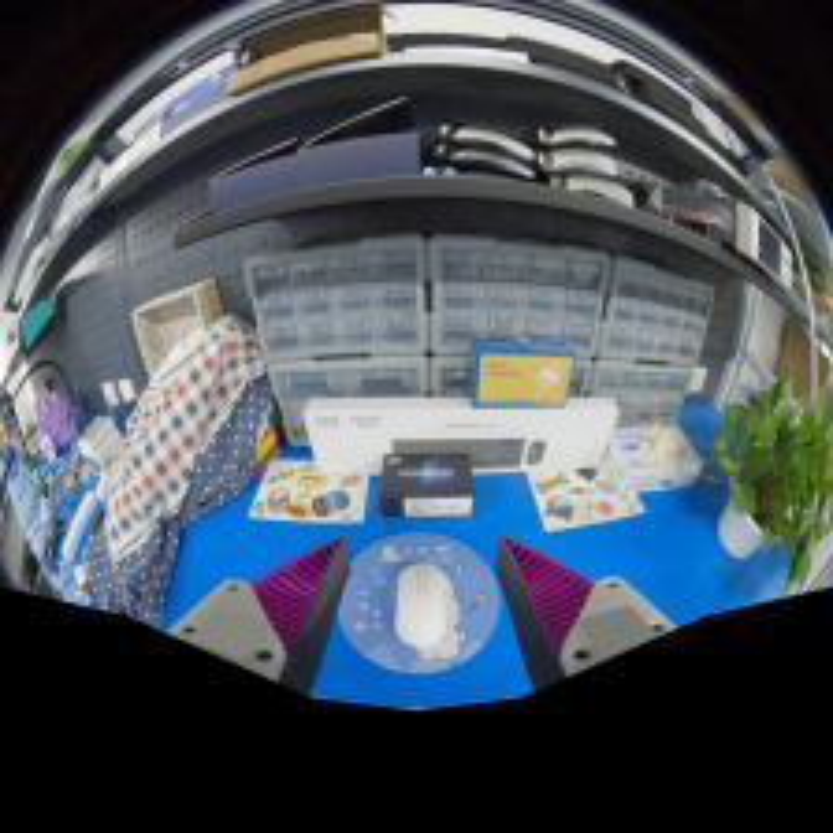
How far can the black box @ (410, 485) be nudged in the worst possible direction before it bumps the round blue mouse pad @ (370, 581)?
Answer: 29 mm
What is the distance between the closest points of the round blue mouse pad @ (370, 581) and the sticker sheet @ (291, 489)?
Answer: 62 mm
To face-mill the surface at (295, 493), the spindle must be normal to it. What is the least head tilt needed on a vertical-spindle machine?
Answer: 0 degrees
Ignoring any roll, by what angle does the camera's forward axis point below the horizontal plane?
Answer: 36 degrees
